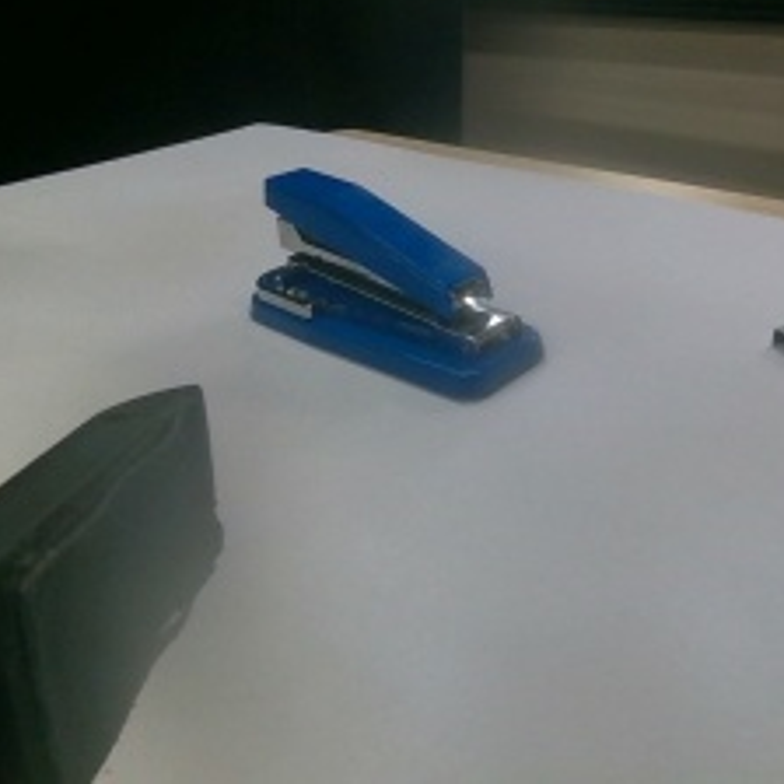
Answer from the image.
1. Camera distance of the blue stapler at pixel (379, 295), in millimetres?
303mm.
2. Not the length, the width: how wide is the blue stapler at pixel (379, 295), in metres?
0.056m.
